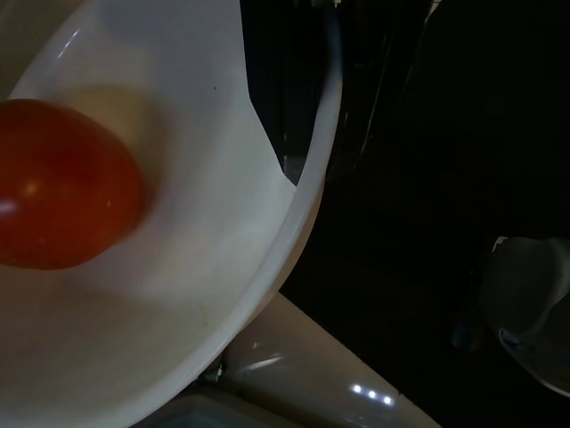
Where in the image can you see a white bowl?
(178, 267)

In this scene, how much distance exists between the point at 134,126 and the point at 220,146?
2.06 inches

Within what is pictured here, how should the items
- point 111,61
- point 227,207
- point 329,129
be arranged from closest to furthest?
point 329,129 → point 227,207 → point 111,61

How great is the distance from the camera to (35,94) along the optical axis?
179mm

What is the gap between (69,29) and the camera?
170 mm

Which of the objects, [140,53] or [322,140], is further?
[140,53]

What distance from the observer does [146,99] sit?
0.525 feet

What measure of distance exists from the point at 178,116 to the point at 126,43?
0.175 feet

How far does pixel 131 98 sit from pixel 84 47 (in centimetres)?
3.7

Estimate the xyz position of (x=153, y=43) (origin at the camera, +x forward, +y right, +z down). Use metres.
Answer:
(0.161, -0.059, -0.074)

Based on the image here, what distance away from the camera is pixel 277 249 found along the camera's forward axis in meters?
0.07

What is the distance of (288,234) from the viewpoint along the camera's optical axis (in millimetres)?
70

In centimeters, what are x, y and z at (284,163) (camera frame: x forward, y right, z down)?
(8.1, 0.0, -1.0)

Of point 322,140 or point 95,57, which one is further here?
point 95,57

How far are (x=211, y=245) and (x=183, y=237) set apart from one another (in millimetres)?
15

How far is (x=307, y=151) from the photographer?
0.07 meters

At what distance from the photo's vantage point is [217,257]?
0.396ft

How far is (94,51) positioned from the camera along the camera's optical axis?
17.1 cm
